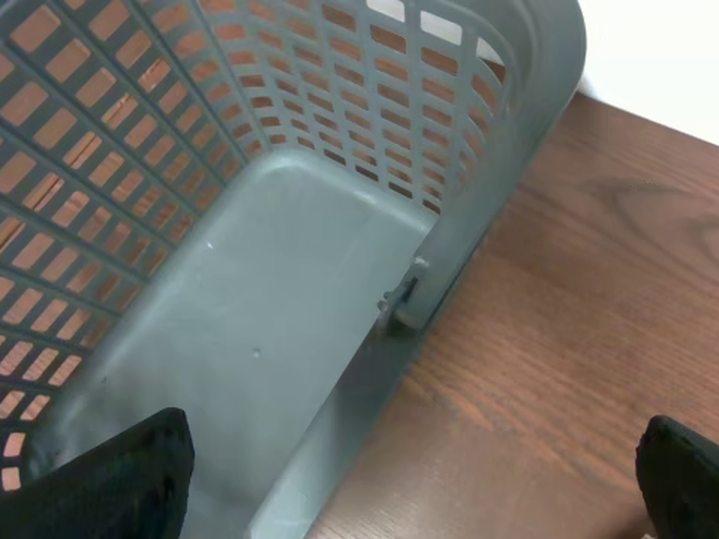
For the fingertips to be even with the grey basket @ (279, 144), the arm must advance 38.9 cm.
To center on the grey basket, the arm must translate left.
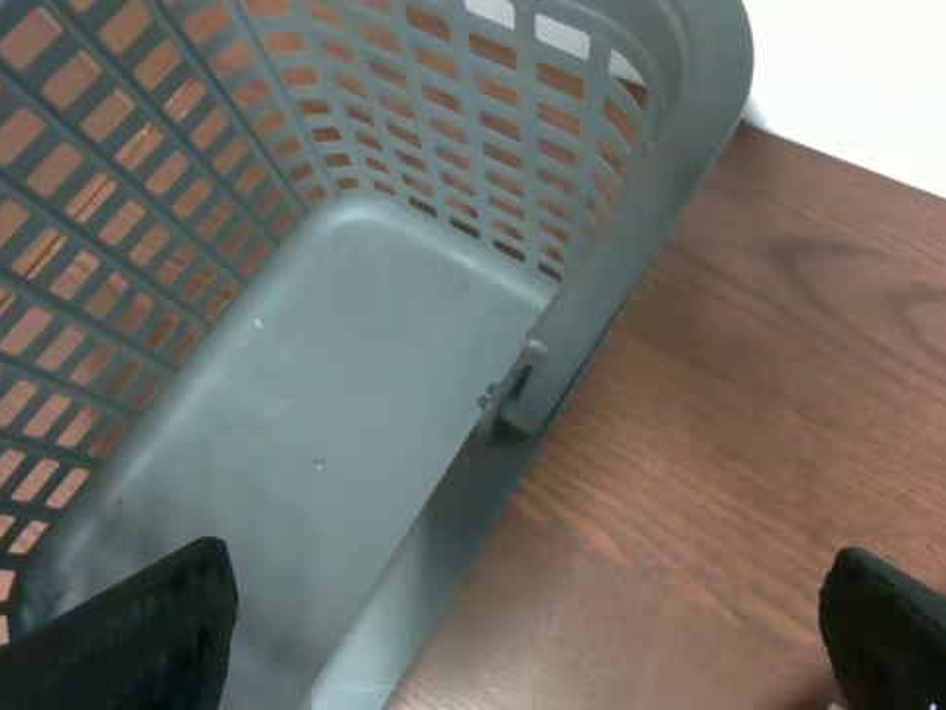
For the fingertips to be even with the grey basket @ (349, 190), the arm must advance 38.9 cm.
To center on the grey basket, the arm must translate left.
